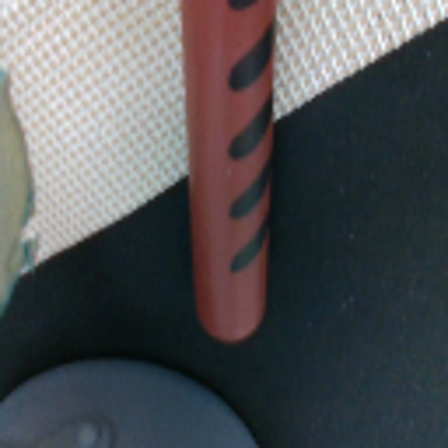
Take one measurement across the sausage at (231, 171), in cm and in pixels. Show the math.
Physical size ≈ 1.7 cm
Edge pixels: (190, 171), (271, 171)
Size in the image = 271 − 190 = 81 px
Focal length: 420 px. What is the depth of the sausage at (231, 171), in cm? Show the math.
Depth = focal length × physical size / size in the image = 420 × 1.7 / 81 = 8.8 cm
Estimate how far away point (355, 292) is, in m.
0.13
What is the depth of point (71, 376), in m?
0.13
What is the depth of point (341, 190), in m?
0.11
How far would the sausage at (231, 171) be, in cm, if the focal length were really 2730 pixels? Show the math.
Depth = focal length × physical size / size in the image = 2730 × 1.7 / 81 = 57.3 cm
